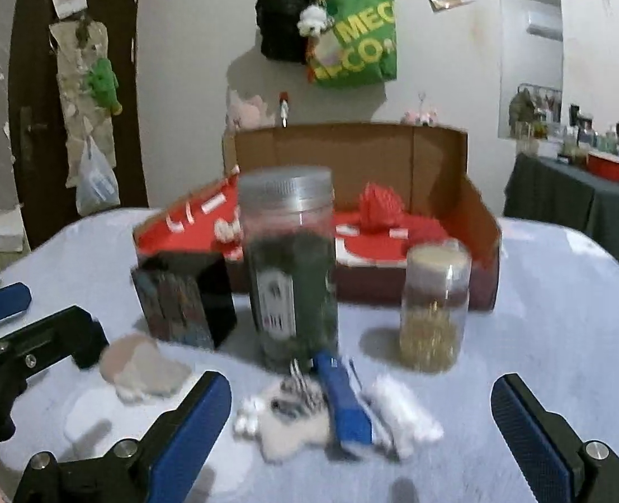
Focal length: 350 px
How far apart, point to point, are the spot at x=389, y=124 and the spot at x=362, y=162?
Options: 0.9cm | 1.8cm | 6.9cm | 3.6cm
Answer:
6.9cm
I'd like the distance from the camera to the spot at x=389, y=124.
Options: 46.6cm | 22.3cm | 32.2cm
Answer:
46.6cm
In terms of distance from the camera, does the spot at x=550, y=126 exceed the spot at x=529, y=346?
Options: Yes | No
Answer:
Yes
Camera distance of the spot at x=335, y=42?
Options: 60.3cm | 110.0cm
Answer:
110.0cm
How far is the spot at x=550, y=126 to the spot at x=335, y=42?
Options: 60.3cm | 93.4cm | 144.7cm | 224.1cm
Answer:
93.4cm
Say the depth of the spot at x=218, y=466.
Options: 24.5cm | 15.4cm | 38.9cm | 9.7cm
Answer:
15.4cm
